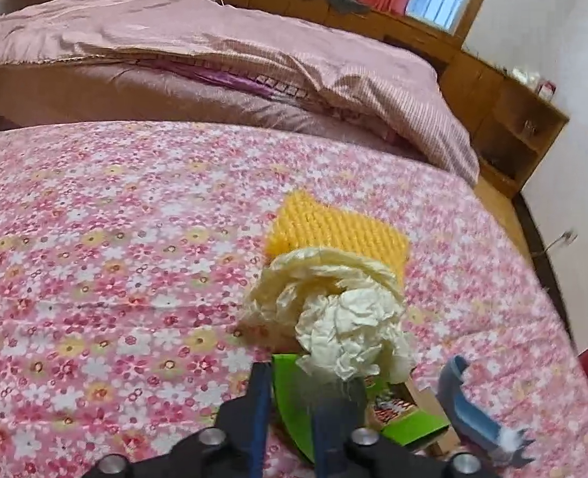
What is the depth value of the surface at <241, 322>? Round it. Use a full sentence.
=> The surface at <241, 322> has a depth from the camera of 6 inches.
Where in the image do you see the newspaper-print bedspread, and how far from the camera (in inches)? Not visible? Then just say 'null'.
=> null
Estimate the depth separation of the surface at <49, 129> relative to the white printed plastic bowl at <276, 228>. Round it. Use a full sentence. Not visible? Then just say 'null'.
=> null
